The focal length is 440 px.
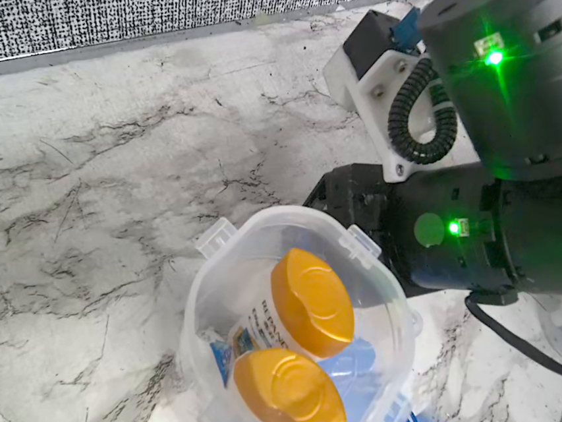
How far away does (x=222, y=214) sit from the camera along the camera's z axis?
1.025ft

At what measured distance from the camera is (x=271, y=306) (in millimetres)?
174

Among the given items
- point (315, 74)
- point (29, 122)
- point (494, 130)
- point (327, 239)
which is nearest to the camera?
point (494, 130)

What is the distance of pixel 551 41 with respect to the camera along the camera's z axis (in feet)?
0.394

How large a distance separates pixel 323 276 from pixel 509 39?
0.097m

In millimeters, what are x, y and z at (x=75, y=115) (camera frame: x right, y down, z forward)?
(-149, -64, 307)

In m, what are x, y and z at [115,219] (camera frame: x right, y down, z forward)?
(-0.110, 0.006, 0.285)

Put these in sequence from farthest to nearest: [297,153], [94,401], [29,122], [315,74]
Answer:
[315,74] > [297,153] > [29,122] > [94,401]

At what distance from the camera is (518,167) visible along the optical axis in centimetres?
14.5

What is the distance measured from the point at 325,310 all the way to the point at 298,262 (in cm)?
2.0

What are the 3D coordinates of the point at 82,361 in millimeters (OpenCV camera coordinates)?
(-113, 80, 244)

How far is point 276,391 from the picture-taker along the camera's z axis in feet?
0.485

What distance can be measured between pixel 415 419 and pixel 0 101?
0.339 meters

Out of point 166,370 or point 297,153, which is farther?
point 297,153

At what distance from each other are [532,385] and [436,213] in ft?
0.735

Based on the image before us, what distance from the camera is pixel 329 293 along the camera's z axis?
173 millimetres

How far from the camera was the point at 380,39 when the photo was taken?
221mm

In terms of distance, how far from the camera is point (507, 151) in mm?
142

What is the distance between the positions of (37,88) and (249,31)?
18.8cm

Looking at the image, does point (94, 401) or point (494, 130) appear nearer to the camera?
point (494, 130)

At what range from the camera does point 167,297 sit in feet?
0.901

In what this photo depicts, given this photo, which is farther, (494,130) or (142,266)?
(142,266)

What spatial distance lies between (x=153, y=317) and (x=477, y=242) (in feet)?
0.611
